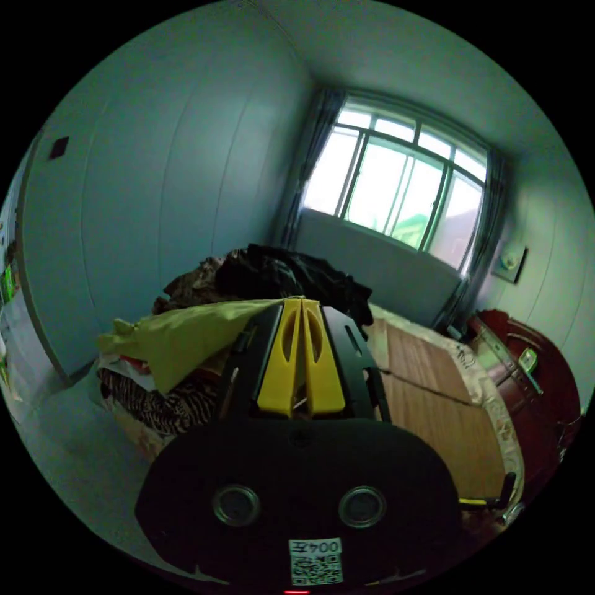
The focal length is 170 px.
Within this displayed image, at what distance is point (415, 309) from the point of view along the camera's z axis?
7.196ft
